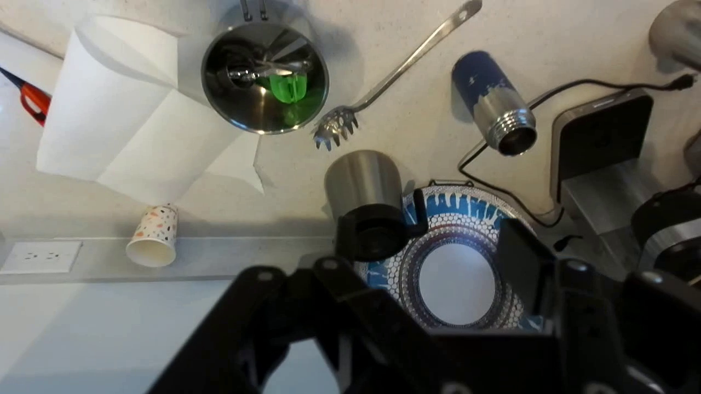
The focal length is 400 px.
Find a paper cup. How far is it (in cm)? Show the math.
Position in the image: (159, 225)
Edges: (150, 267), (153, 206)
Apparent size = sqrt((153 - 150)**2 + (267 - 206)**2) = 61 px
Real size ~ 10.9 cm
Distance = focal length * real size / apparent size = 400 * 10.9 / 61 = 71.5 cm
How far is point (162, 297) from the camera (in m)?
0.702
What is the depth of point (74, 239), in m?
0.733
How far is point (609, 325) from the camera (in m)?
0.091
